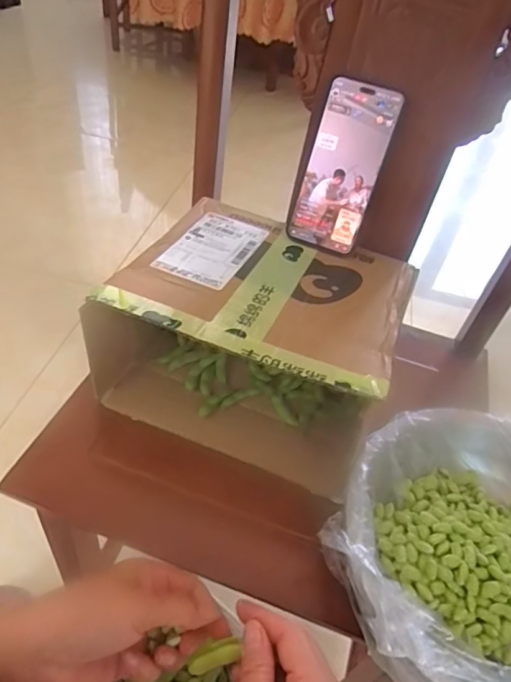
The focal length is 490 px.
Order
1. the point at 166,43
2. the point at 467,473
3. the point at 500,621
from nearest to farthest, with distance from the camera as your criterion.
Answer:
1. the point at 500,621
2. the point at 467,473
3. the point at 166,43

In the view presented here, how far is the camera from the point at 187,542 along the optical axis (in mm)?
457

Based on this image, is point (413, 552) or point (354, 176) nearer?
point (413, 552)

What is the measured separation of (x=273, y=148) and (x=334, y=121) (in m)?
1.34

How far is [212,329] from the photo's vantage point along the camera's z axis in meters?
0.40

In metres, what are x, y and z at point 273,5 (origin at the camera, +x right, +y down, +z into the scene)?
(0.061, -1.145, 1.690)

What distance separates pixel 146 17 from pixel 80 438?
2.10m

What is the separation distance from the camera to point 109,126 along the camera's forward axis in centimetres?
185.4

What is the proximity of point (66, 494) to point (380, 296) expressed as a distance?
337 mm

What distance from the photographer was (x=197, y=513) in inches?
18.32

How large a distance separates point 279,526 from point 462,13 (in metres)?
0.47

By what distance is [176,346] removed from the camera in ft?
1.73

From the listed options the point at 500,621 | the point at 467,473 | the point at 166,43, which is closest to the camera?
the point at 500,621

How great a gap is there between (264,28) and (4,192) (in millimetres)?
1113

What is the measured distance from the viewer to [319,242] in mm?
517

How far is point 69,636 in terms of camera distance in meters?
0.29

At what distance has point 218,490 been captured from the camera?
47.3 cm

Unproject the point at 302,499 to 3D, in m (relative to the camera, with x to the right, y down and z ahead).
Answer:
(0.045, 0.151, 0.469)

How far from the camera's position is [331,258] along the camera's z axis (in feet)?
1.68

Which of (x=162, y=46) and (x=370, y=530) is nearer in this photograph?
(x=370, y=530)

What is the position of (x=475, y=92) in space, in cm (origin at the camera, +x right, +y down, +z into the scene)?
(19.5, -22.1, 43.9)

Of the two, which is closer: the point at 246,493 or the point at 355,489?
the point at 355,489

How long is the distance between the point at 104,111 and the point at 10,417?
141.5 centimetres
